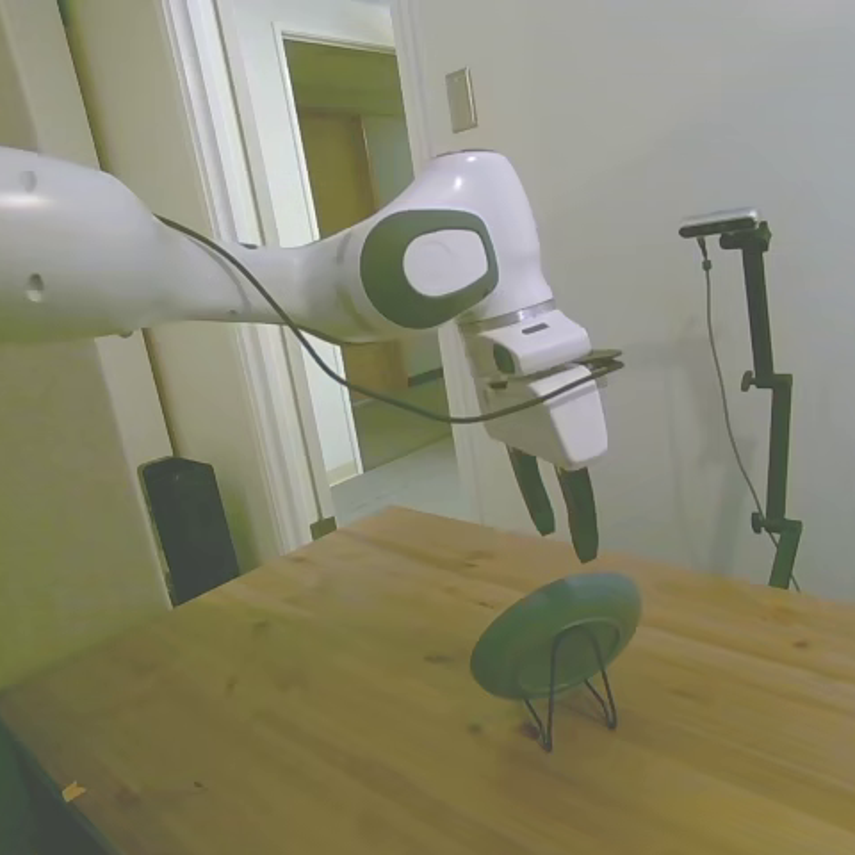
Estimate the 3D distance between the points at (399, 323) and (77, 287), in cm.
20.6
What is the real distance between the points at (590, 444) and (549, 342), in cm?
8.3
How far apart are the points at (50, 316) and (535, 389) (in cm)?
31.4
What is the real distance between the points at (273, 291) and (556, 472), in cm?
27.5
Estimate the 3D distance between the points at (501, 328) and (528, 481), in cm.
17.4
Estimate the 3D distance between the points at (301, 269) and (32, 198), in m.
0.228
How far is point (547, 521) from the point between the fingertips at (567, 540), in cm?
4.1
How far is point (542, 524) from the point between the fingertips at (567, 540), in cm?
4.1
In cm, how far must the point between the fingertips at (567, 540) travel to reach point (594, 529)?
5.6
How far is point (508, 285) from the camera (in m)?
0.561
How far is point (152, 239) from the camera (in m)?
0.423
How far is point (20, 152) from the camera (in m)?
0.382
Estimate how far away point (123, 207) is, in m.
0.402
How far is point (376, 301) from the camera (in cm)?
50.3
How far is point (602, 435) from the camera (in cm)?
53.8
